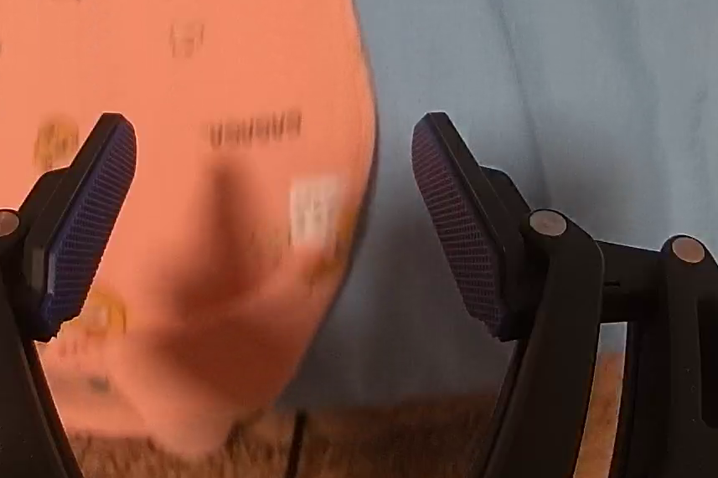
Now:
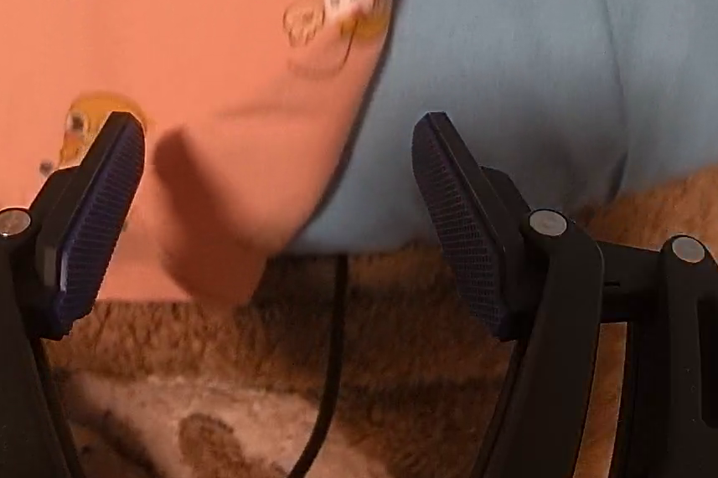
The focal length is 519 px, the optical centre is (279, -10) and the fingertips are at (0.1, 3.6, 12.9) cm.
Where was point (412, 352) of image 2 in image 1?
out of view
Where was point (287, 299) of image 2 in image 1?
[253, 442]
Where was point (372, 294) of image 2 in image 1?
[328, 440]
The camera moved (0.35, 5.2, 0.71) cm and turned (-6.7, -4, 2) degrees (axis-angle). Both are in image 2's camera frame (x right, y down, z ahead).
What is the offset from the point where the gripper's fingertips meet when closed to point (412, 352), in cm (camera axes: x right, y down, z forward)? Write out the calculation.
In image 1: out of view, so can't triangulate
Depth ≈ 13.6 cm
Right of the camera ≈ 4.4 cm
Down from the camera ≈ 11.9 cm
From the fingertips = (right, down, depth) - fingertips = (4.4, 11.9, 13.6) - (0.1, 3.6, 12.9) = (4.3, 8.3, 0.7) cm
Between the fingers? no
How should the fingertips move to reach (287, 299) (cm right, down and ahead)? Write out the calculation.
In image 1: (253, 442)
Lens distortion: too large to triangulate
Depth ≈ 15.6 cm
Right of the camera ≈ 0.3 cm
Down from the camera ≈ 10.6 cm
From the fingertips = (right, down, depth) - fingertips = (0.3, 10.6, 15.6) - (0.1, 3.6, 12.9) = (0.2, 7.0, 2.7) cm
Between the fingers? no
